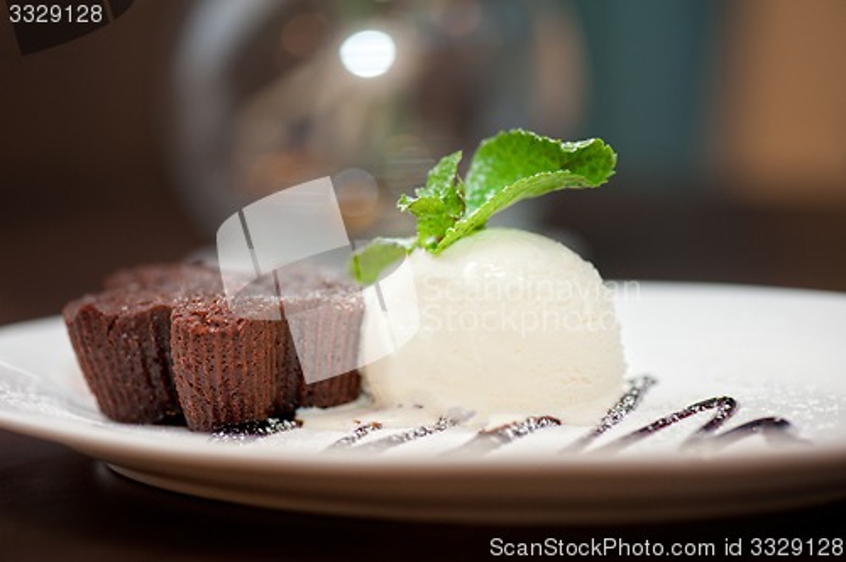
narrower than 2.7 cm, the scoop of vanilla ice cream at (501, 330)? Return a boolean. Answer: False
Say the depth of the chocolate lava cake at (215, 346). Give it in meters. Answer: Approx. 0.328 m.
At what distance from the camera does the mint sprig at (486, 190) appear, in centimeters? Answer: Approx. 36.6 cm.
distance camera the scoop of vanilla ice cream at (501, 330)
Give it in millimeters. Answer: Approx. 341 mm.
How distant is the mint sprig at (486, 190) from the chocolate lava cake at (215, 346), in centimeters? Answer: Approx. 7.7 cm.
